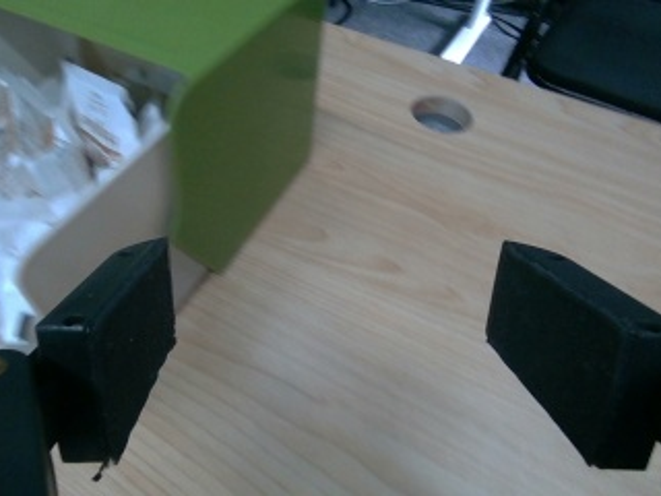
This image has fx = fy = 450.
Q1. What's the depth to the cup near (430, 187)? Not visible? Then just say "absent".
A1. absent

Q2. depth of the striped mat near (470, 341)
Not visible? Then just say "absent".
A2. absent

Q3. The box wall near (104, 222) — depth? Not visible? Then just say "absent".
A3. About 15.1 centimeters.

